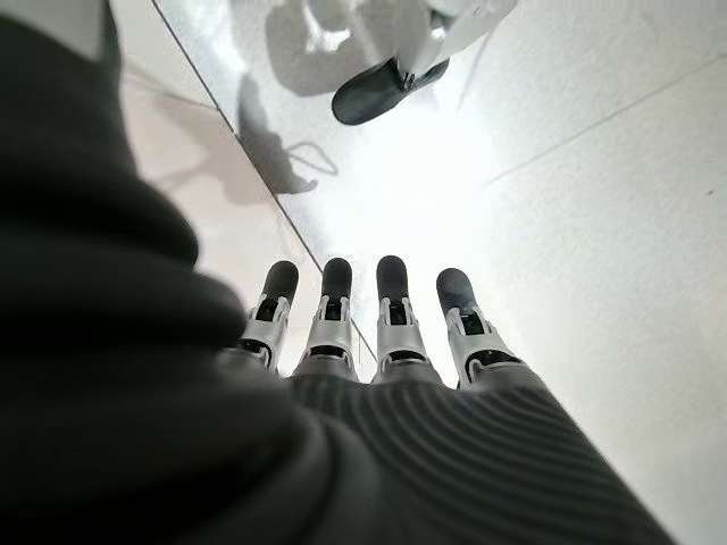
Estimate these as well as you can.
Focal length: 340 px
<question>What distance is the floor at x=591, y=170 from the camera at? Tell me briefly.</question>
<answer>Looks like 533 millimeters.</answer>
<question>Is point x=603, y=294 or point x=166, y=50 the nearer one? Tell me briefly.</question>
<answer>I'd say point x=166, y=50.</answer>
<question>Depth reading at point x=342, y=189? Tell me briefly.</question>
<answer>I'd estimate 569 millimeters.</answer>
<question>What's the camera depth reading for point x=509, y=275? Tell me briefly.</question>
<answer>598 millimeters from the camera.</answer>
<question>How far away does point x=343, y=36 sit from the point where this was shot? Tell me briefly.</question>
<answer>Approximately 497 millimeters.</answer>
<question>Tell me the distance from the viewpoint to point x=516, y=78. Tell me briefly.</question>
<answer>Point x=516, y=78 sits about 502 millimeters away.</answer>
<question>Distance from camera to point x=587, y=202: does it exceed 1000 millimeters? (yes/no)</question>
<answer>no</answer>
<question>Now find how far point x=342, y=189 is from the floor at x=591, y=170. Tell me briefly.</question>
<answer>The distance is about 396 millimeters.</answer>
